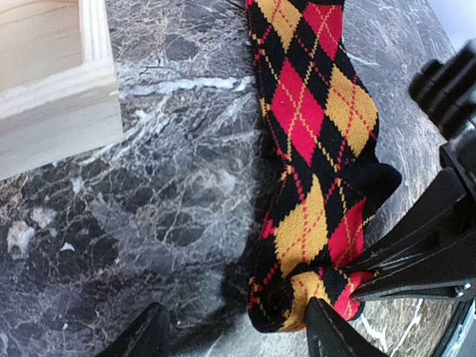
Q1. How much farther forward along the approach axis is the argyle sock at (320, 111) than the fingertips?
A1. 7.1 cm

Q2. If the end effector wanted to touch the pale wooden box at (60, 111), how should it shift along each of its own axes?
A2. Left by 4.2 cm; up by 8.1 cm; back by 1.2 cm

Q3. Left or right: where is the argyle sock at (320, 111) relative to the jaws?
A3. Right

